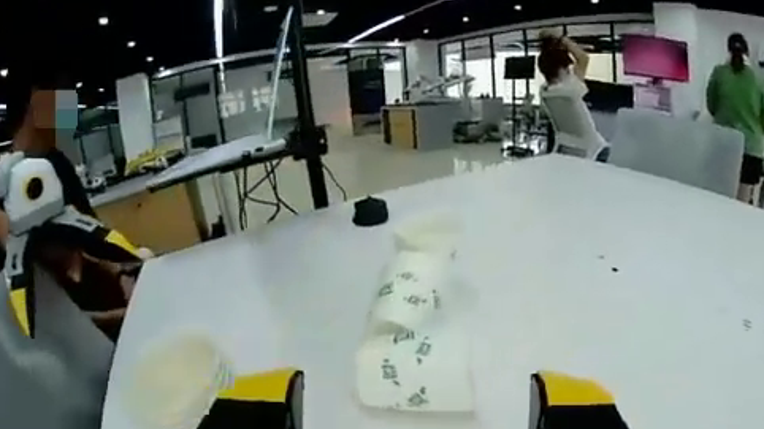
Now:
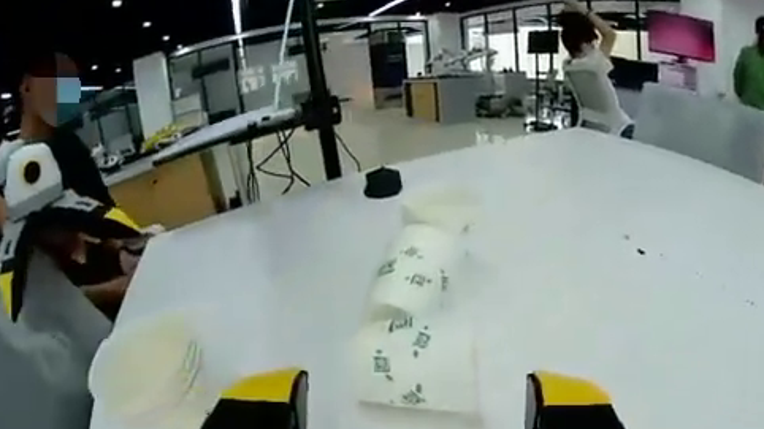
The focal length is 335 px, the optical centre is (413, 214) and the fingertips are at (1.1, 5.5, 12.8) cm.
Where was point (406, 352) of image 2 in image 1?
[410, 359]
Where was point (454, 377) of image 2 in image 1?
[454, 381]
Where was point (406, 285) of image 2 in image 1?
[404, 305]
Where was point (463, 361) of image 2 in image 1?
[461, 368]
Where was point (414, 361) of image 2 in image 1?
[418, 367]
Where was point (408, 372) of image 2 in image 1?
[413, 377]
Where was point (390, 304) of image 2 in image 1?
[392, 321]
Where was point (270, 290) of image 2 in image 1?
[271, 312]
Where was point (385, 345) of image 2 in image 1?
[391, 355]
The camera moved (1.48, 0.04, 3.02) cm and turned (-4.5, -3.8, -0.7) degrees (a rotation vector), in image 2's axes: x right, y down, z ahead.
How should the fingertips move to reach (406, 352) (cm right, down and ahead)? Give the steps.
In image 1: (410, 359)
Lens distortion: small
With the camera's turn undone = (410, 359) rotated by (4.5, 3.8, 0.7) degrees = (430, 329)
Parallax in x = 430 - 406 = 24 px
Pixels from centre = 430 - 413 = 17 px
Depth = (focal length · move right - pixels from centre · move ahead) / parallax = (335 · 1.48 - 17 · 3.02) / 24 = (495.8 - 51.34) / 24 = 444.46 / 24 = 18.5 cm
Right of the camera ≈ -0.4 cm
Down from the camera ≈ 8.1 cm
Offset = (right, down, depth) - fingertips = (-0.4, 8.1, 18.5) - (1.1, 5.5, 12.8) = (-1.5, 2.6, 5.7) cm
Between the fingers? no
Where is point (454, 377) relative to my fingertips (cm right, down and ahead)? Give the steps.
In image 1: (454, 381)
Lens distortion: too large to triangulate
Estimated depth ≈ 16.2 cm
Right of the camera ≈ 2.1 cm
Down from the camera ≈ 8.7 cm
Offset = (right, down, depth) - fingertips = (2.1, 8.7, 16.2) - (1.1, 5.5, 12.8) = (1.0, 3.2, 3.4) cm
Between the fingers? no
